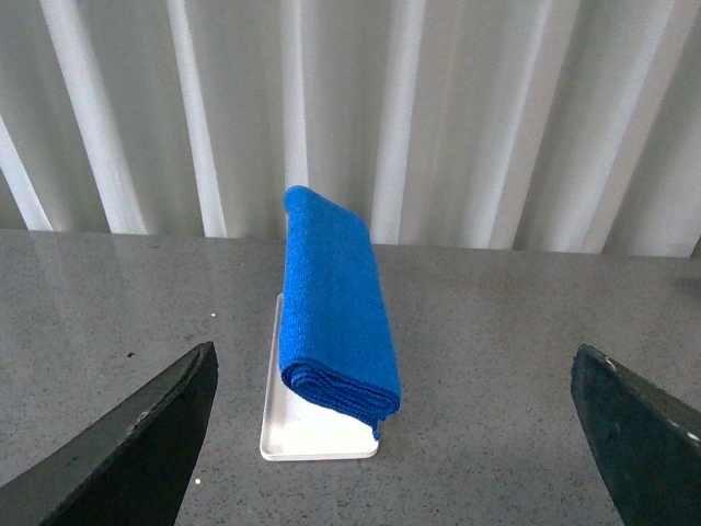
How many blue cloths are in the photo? There is one blue cloth.
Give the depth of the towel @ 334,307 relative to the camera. 0.356 meters
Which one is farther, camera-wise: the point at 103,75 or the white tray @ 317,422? The point at 103,75
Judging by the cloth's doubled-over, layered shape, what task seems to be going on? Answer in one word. Folding
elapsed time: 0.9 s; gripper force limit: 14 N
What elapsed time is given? 0.9 s
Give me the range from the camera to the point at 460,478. 0.383 meters
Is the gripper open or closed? It is open.
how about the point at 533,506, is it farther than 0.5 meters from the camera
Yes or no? No
